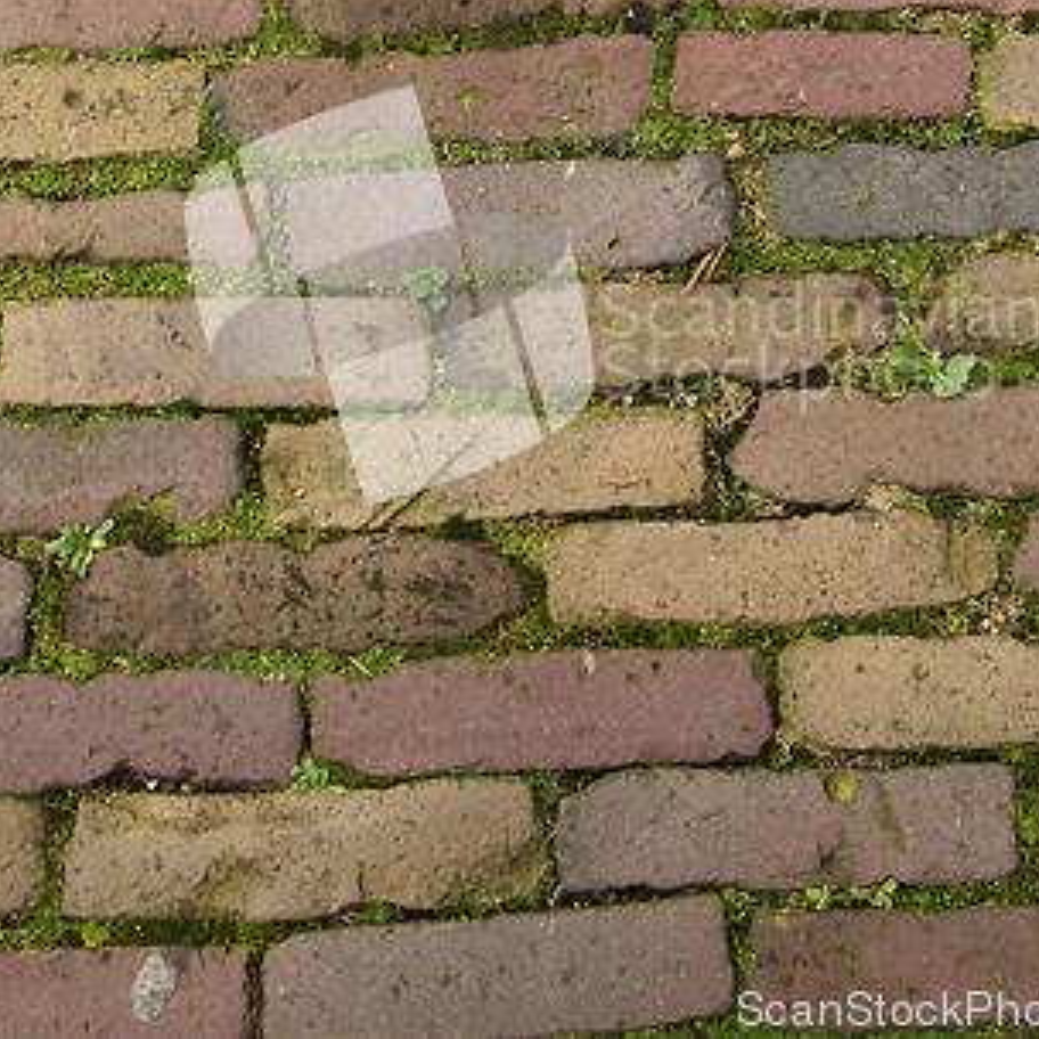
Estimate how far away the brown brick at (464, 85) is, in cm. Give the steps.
Edge pixels: (216, 110), (652, 82)
Actual size ≈ 21.1 cm
Apparent size = √((652 - 216)² + (110 - 82)²) = 437 px
Focal length ≈ 2220 px
Distance from the camera = focal length × actual size / apparent size = 2220 × 21.1 / 437 = 107.2 cm
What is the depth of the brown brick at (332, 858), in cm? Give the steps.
Edge pixels: (63, 868), (546, 843)
Actual size ≈ 22.6 cm
Apparent size = √((546 - 63)² + (868 - 843)²) = 484 px
Distance from the camera = focal length × actual size / apparent size = 2220 × 22.6 / 484 = 103.7 cm
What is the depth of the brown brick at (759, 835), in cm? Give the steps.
Edge pixels: (556, 832), (1015, 824)
Actual size ≈ 21.5 cm
Apparent size = √((1015 - 556)² + (832 - 824)²) = 459 px
Distance from the camera = focal length × actual size / apparent size = 2220 × 21.5 / 459 = 104.0 cm
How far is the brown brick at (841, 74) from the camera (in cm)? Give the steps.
Edge pixels: (672, 74), (971, 74)
Actual size ≈ 14.4 cm
Apparent size = 971 - 672 = 299 px
Distance from the camera = focal length × actual size / apparent size = 2220 × 14.4 / 299 = 106.9 cm
